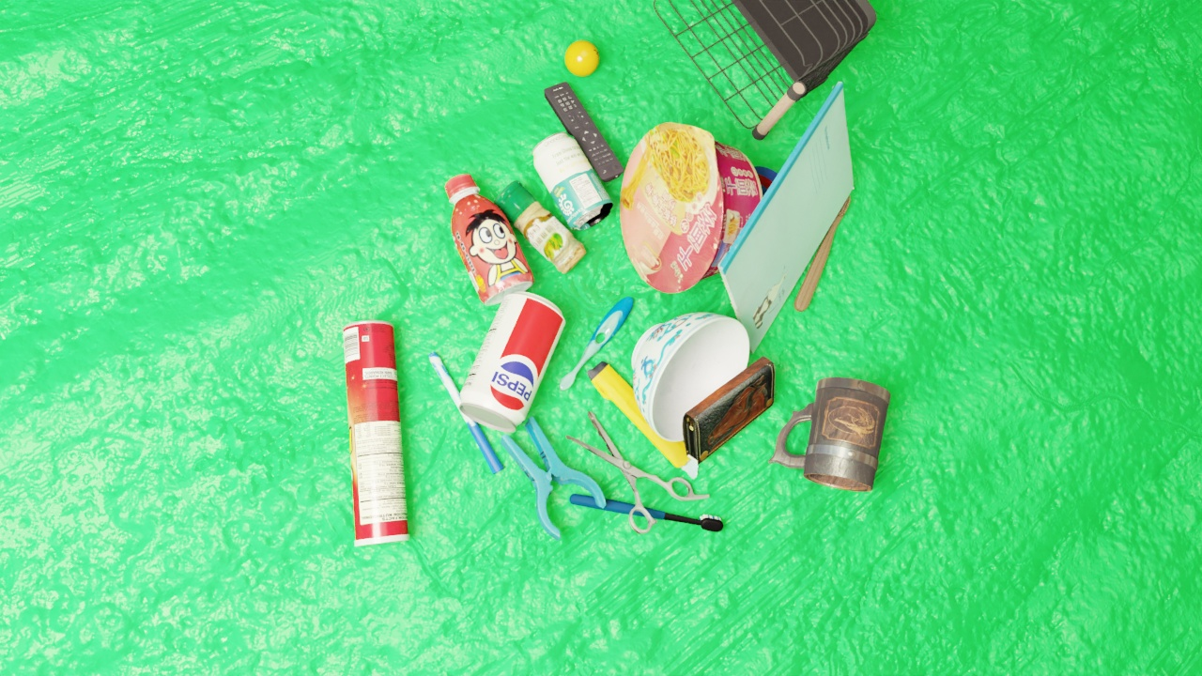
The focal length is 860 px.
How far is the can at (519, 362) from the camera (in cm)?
88.0
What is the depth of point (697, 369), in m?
0.873
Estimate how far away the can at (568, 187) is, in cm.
95.5
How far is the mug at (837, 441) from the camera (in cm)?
95.2
